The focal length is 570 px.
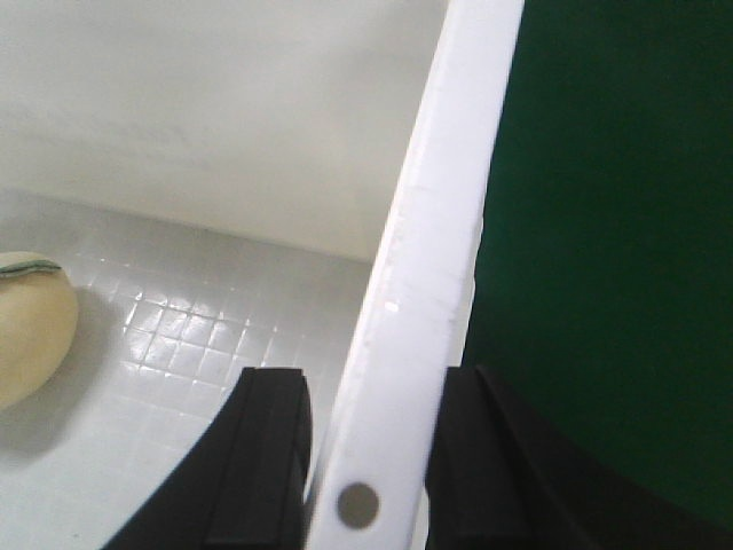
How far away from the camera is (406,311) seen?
0.100 metres

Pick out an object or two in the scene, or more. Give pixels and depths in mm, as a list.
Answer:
- mango (30,328): 300 mm

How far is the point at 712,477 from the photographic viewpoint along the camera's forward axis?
31.2 centimetres

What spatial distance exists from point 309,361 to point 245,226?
9.0cm

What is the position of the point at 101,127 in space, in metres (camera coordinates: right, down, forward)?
(-0.132, -0.065, 0.286)

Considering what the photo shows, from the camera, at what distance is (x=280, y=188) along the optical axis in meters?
0.295

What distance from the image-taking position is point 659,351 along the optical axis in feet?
1.121

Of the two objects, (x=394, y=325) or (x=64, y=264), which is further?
(x=64, y=264)

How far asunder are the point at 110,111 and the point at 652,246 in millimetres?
326

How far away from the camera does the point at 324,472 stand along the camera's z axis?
8.5 cm

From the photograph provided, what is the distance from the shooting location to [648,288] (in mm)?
358

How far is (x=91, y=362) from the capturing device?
34.1cm

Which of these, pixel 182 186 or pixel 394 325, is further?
pixel 182 186

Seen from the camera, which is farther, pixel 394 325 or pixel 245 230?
pixel 245 230

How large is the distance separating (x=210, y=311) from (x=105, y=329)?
2.55 inches

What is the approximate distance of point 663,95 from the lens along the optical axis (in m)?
0.409

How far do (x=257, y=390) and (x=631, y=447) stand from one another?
0.972ft

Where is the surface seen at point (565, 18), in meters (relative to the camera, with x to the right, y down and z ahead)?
(0.153, -0.183, 0.440)
